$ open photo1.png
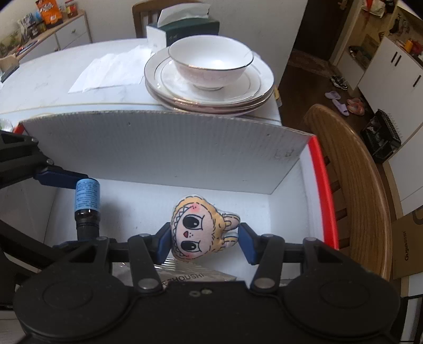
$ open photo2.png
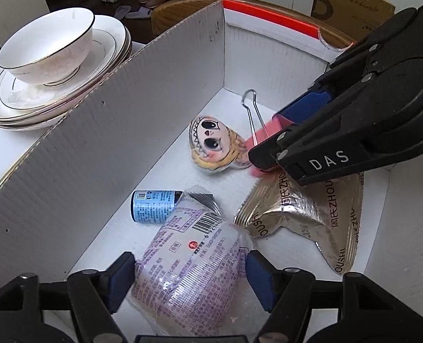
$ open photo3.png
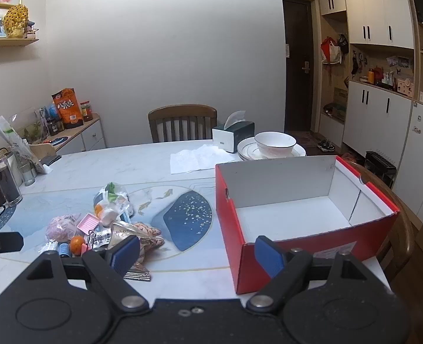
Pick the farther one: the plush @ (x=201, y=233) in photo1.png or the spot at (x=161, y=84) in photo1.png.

The spot at (x=161, y=84) in photo1.png.

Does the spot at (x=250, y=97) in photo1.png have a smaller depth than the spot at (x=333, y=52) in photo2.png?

No.

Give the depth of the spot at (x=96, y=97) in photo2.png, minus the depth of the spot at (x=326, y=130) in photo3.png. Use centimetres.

-264.8cm.

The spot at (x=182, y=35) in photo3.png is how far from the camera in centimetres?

About 117.8cm.

